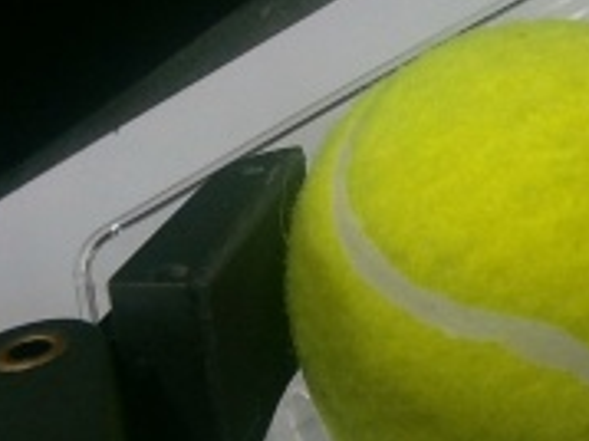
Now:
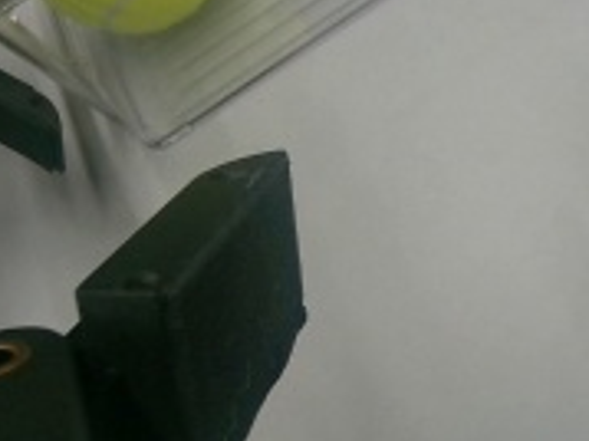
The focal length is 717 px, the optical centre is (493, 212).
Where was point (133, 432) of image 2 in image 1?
on the gripper
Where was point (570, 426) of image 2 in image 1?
out of view
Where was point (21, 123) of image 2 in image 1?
moved
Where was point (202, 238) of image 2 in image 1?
on the gripper
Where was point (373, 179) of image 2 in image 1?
out of view
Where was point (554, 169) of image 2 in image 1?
out of view
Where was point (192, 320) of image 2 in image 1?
on the gripper
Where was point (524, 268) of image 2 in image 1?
out of view
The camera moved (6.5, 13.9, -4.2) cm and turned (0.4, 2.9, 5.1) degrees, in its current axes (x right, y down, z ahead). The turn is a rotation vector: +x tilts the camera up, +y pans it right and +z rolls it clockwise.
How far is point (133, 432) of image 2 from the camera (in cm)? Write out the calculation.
Same point in image 1: it moves with the camera, so can't triangulate
Estimated depth ≈ 7.3 cm
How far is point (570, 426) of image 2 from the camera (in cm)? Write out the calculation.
Same point in image 1: out of view, so can't triangulate
Estimated depth ≈ 17.2 cm
